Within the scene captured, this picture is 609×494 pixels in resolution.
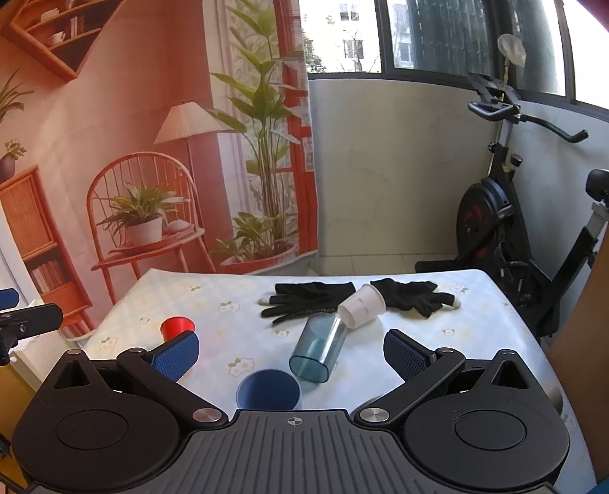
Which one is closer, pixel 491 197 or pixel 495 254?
pixel 495 254

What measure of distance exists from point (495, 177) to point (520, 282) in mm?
499

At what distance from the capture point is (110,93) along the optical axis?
0.652 meters

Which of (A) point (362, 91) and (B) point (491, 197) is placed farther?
(A) point (362, 91)

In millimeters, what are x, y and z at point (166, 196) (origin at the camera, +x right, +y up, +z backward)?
(-441, 245, -916)

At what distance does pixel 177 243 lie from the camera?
3.316 feet

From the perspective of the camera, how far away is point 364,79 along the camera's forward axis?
3.652 ft

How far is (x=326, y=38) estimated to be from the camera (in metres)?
1.134

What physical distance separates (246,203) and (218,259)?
9.94 inches

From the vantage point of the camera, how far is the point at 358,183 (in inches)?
54.95

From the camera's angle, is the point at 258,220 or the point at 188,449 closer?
the point at 188,449

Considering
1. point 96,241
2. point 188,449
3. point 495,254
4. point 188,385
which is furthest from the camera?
point 96,241

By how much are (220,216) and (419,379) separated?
1057mm

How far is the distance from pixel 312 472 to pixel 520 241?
1181 millimetres

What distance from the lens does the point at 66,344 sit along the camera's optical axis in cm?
90.7

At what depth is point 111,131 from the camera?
71.5 cm

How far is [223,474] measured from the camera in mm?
40

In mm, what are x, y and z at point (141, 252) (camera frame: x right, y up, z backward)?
(-559, 48, -954)

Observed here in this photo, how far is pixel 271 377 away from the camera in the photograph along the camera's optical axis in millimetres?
300

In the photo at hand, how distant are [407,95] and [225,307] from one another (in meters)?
1.284

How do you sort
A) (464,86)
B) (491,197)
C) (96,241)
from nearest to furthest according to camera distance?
(96,241) < (491,197) < (464,86)

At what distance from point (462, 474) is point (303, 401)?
38.2 cm

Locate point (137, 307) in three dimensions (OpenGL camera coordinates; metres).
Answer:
(-0.365, -0.099, -0.600)
